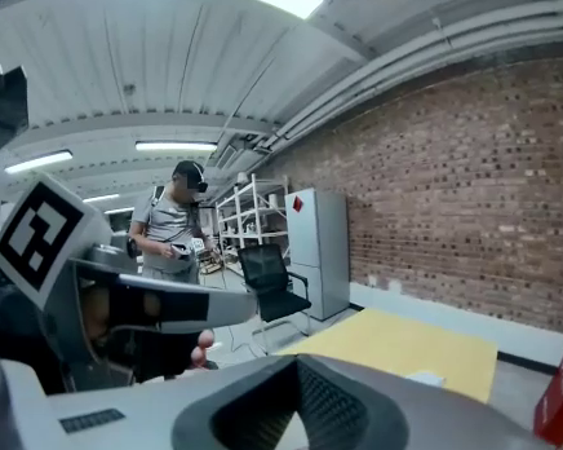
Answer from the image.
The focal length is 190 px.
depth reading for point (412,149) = 1.51 m
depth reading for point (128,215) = 4.79 m
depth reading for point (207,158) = 3.72 m
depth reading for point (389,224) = 1.77 m
